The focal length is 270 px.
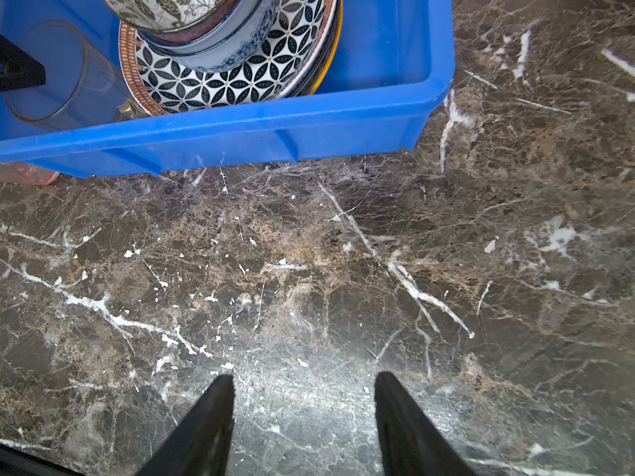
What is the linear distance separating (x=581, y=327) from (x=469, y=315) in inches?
2.88

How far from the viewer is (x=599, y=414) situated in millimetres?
197

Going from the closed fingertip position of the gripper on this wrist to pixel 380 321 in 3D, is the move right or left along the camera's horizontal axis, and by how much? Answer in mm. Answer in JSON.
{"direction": "right", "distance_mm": 58}

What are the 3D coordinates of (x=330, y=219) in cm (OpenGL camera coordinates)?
(1.1, 1.6, -24.5)

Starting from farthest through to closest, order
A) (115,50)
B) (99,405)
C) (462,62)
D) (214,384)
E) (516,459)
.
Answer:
1. (115,50)
2. (99,405)
3. (462,62)
4. (516,459)
5. (214,384)

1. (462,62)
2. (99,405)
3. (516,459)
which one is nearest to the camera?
(516,459)

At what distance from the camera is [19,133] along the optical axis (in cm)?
22.5

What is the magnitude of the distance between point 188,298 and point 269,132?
0.18 meters

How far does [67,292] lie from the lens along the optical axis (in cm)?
29.4

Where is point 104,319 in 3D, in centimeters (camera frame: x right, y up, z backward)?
(-23.3, -8.4, -28.1)

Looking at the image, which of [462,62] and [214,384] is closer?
[214,384]

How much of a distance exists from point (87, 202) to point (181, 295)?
0.544ft

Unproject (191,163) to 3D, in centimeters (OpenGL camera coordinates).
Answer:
(-12.4, 6.9, -25.6)

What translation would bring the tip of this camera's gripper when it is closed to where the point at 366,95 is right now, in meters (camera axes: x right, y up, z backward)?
(0.032, 0.123, -0.054)

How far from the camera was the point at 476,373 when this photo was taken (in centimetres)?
21.3

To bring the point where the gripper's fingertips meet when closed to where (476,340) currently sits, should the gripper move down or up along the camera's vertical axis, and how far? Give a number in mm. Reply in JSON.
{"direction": "down", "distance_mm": 25}

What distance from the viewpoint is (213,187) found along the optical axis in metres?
0.27

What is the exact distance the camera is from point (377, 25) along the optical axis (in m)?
0.25

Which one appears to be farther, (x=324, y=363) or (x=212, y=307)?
(x=212, y=307)

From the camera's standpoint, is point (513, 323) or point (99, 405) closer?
point (513, 323)

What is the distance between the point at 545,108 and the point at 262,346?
30.2 centimetres

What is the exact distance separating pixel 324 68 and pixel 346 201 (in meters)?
0.10

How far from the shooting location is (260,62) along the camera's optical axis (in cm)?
23.5

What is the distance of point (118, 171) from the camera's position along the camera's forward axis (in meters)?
0.27

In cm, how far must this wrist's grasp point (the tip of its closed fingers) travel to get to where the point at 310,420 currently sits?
16.9

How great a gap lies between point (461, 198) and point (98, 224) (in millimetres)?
377

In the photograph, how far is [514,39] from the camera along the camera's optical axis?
0.757ft
